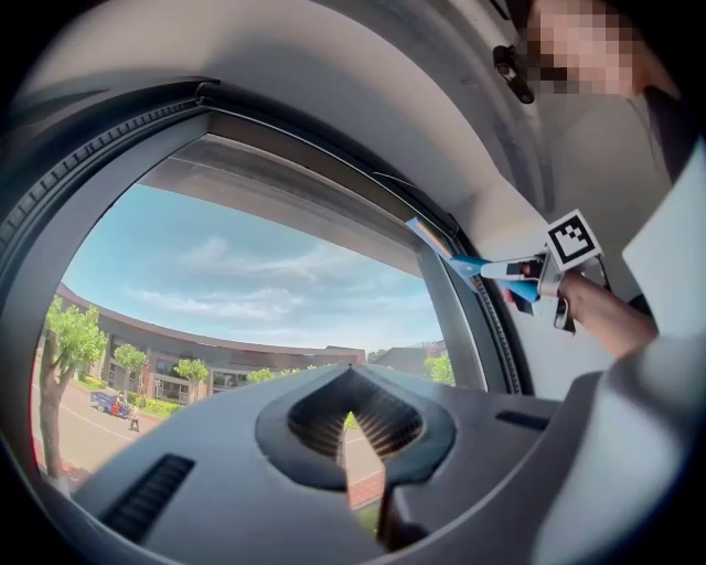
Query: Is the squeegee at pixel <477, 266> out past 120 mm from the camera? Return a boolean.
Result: true
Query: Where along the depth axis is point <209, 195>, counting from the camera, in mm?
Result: Maybe 280 mm.
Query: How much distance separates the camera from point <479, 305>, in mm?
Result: It's roughly 417 mm from the lens.
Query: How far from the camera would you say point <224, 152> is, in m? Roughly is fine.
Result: Roughly 0.26 m.
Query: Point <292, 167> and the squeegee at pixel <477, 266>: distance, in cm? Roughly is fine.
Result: That's roughly 45 cm.
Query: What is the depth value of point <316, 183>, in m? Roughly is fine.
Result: Roughly 0.38 m.
